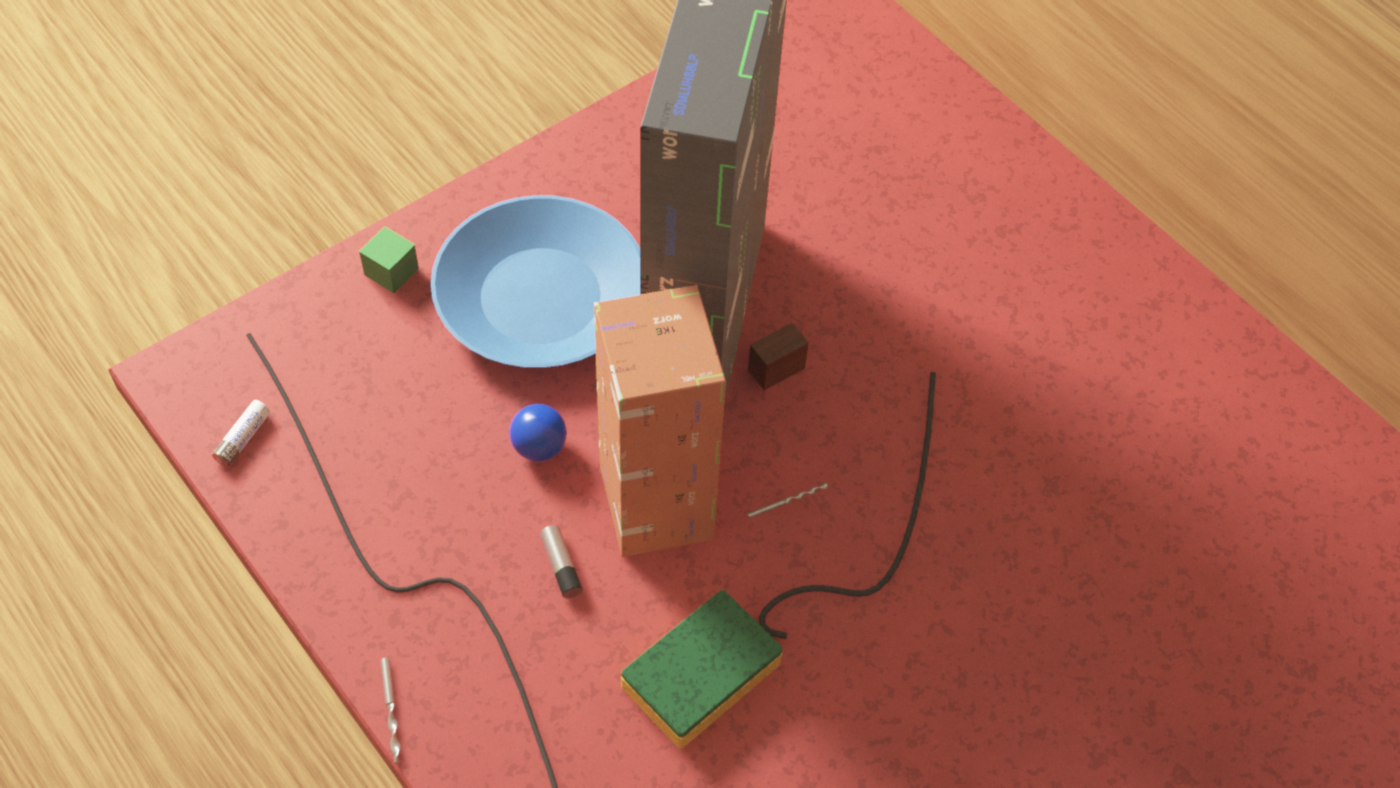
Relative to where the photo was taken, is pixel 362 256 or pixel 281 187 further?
pixel 281 187

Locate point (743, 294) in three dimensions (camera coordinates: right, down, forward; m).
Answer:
(0.031, -0.071, 1.222)

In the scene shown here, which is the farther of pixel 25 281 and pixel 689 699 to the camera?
pixel 25 281

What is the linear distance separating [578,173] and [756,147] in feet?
0.930

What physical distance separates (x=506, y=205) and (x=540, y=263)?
0.052m

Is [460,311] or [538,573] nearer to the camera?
[538,573]

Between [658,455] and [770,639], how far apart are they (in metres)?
0.146

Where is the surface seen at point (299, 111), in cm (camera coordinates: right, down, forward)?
(-53.6, -37.8, 228.2)

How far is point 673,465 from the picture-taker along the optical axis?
1.071 m

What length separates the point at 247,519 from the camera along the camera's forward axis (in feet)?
3.822

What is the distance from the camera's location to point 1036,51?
1.342m

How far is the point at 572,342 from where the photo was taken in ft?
4.084

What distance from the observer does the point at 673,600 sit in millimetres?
1141

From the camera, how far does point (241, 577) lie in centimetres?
189.9

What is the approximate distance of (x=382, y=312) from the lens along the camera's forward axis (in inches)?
49.77

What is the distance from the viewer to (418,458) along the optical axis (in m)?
1.196

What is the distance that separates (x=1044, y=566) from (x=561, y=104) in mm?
1318

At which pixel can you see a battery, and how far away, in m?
(561, 561), 1.139 m
